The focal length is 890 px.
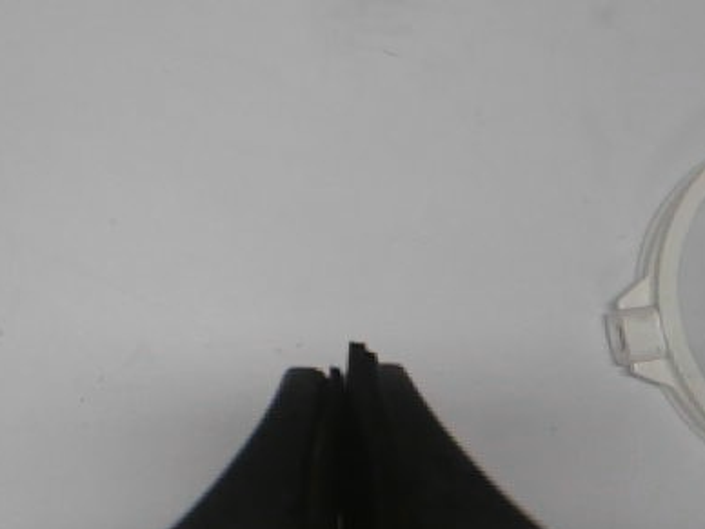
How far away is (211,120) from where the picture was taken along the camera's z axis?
30.4 centimetres

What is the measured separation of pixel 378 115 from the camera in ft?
1.016

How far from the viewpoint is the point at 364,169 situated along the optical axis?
12.05 inches

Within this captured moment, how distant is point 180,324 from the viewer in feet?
0.953

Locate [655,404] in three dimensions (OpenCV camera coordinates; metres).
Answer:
(0.100, 0.046, 0.300)

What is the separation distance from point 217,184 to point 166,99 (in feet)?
0.115

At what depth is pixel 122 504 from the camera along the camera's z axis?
0.279 meters

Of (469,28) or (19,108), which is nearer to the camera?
(19,108)

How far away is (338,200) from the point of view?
0.303m

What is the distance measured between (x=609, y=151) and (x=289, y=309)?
0.126 meters

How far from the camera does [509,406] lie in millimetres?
296

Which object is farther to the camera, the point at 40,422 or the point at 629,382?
the point at 629,382

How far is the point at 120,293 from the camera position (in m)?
0.290

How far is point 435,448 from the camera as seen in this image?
99 millimetres

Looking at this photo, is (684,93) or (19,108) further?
(684,93)

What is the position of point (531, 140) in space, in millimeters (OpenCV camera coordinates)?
(63, -44, 313)

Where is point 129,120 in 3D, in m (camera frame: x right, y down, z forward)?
(-0.076, -0.049, 0.301)

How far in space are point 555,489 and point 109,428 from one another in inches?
5.63

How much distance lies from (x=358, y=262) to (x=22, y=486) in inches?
4.95

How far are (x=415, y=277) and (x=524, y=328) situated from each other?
4.0 centimetres

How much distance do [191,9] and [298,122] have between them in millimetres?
56
